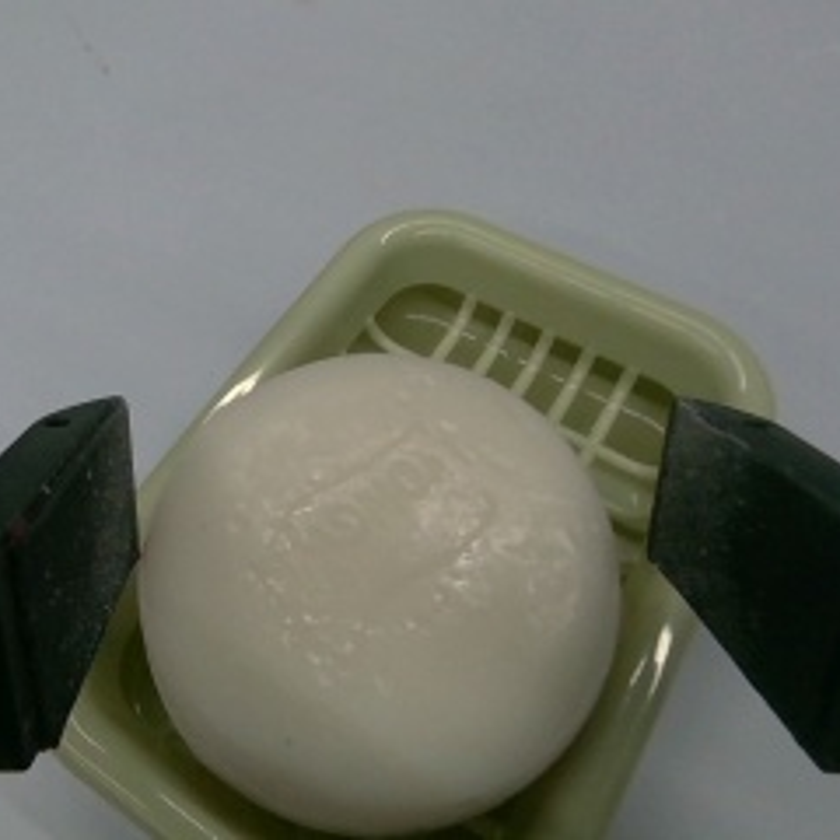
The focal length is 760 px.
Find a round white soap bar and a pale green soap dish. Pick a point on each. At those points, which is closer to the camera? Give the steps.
Round white soap bar: pixel (379, 586), depth ≈ 9.7 cm
Pale green soap dish: pixel (439, 288), depth ≈ 16.0 cm
Comparison: 9.7 < 16.0
Answer: round white soap bar
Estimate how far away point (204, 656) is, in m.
0.10
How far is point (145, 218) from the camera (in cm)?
20.4
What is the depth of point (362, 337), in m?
0.16
